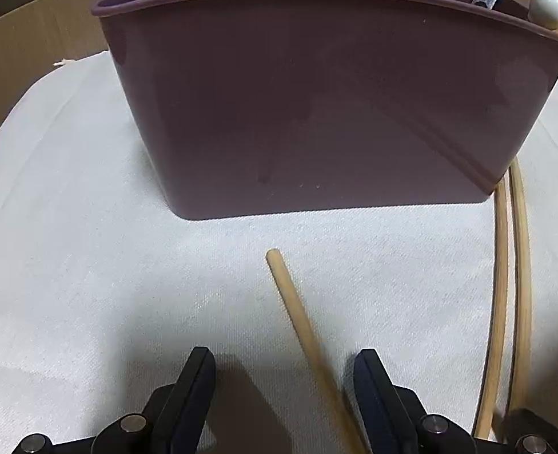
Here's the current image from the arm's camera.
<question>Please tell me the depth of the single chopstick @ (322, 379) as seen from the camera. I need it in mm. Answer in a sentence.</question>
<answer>Looking through the camera, the single chopstick @ (322, 379) is about 117 mm away.</answer>
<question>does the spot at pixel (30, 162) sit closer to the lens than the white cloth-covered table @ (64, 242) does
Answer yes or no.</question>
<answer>no</answer>
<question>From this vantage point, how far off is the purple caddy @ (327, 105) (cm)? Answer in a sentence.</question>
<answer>The distance from the camera to the purple caddy @ (327, 105) is 11.8 cm.</answer>
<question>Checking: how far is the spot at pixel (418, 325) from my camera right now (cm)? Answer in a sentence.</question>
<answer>The z-distance from the camera to the spot at pixel (418, 325) is 12.8 cm.</answer>
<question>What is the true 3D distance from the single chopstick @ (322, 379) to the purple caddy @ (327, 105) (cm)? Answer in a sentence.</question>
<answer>The purple caddy @ (327, 105) lies at a distance from the single chopstick @ (322, 379) of about 9.7 cm.</answer>
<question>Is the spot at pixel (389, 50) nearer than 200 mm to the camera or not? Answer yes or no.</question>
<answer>yes</answer>
